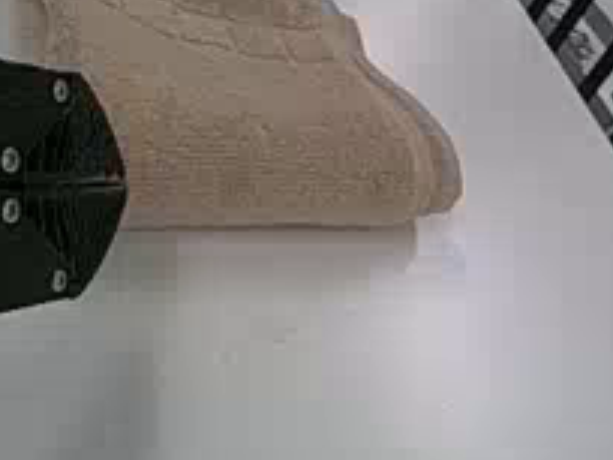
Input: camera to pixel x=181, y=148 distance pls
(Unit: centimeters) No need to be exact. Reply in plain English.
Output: Pixel x=181, y=148 has a depth from the camera of 24 cm.
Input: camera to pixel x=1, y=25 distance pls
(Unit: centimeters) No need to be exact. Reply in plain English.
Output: Pixel x=1, y=25 has a depth from the camera of 31 cm.
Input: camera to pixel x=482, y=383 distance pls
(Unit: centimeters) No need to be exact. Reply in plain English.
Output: Pixel x=482, y=383 has a depth from the camera of 28 cm.
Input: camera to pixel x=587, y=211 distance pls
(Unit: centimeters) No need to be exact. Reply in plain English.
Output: Pixel x=587, y=211 has a depth from the camera of 41 cm.
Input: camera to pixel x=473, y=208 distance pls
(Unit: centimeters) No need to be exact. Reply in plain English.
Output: Pixel x=473, y=208 has a depth from the camera of 36 cm.
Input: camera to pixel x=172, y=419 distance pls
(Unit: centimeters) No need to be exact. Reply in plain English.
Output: Pixel x=172, y=419 has a depth from the camera of 21 cm.
